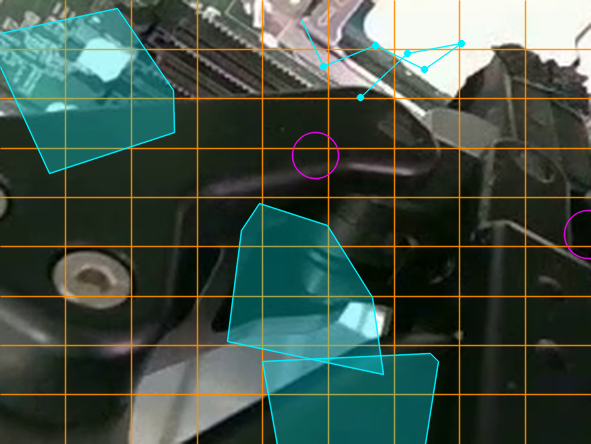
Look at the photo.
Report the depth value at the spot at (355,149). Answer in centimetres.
10.4

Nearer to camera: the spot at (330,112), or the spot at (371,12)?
spot at (330,112)

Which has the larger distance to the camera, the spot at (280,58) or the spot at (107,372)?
spot at (280,58)

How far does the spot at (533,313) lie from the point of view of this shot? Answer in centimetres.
8.5

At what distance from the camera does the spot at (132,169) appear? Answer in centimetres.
8.7

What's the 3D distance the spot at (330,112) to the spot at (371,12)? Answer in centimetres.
9.4

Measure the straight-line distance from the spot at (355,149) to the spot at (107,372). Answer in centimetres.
4.2

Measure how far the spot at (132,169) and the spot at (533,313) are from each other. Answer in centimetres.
4.0

